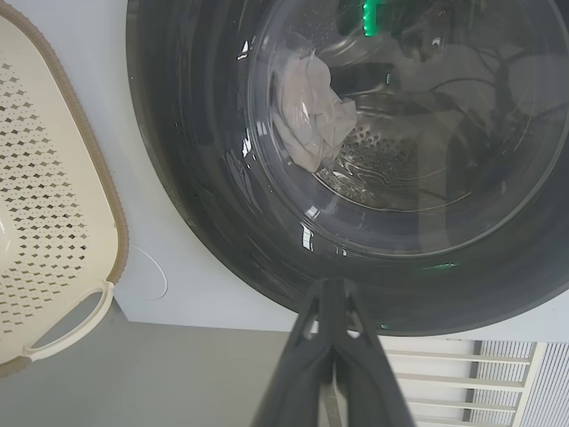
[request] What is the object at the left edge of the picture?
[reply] It is a cream-coloured plastic basket with rows of small holes and a handle.
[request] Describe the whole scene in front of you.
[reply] You are facing a white front-loading washing machine with a large round dark-rimmed door, and a pale crumpled cloth can be seen through its glass. A cream perforated basket is on the left, and your dark gripper points in from the bottom. A white slatted rack or shelf is partly visible at the lower right.
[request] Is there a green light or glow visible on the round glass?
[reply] Yes, a bright green glow shows near the top of the glass.
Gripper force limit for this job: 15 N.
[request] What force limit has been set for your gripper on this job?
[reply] The gripper force limit is 15 N.
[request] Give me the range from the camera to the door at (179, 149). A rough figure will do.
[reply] 344 millimetres
